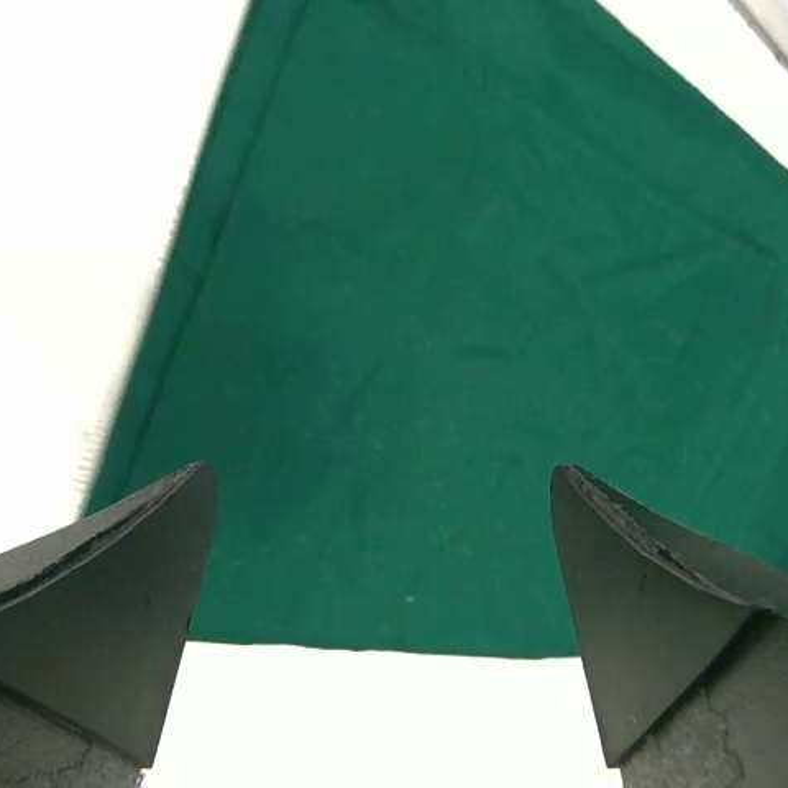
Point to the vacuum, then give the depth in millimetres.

I don't see a vacuum.

Give the pixel coordinates of the cloth.

x=509, y=329

